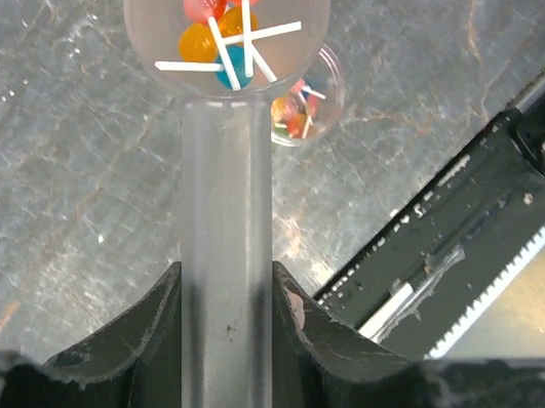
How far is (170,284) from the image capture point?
0.113m

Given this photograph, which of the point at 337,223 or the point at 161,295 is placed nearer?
the point at 161,295

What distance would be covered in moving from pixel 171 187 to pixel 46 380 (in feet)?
1.102

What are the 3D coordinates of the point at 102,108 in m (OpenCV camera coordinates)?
(-0.138, -0.078, 0.349)

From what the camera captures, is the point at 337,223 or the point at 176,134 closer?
the point at 176,134

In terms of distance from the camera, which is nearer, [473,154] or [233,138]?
[233,138]

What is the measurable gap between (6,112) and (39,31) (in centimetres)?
7.0

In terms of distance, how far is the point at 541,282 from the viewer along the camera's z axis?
47.9 cm

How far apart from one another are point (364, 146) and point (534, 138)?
186 millimetres

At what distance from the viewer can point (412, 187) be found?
43.6cm

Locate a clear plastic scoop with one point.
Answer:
(226, 222)

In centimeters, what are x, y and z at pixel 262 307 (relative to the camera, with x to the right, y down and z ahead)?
(-0.3, 2.7, 11.7)

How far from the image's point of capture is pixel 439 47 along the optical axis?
451mm

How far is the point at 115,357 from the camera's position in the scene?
0.230 ft

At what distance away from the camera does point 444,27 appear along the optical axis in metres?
0.454

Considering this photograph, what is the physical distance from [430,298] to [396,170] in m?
0.127

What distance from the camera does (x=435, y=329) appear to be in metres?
0.436

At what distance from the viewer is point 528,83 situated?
0.484 meters
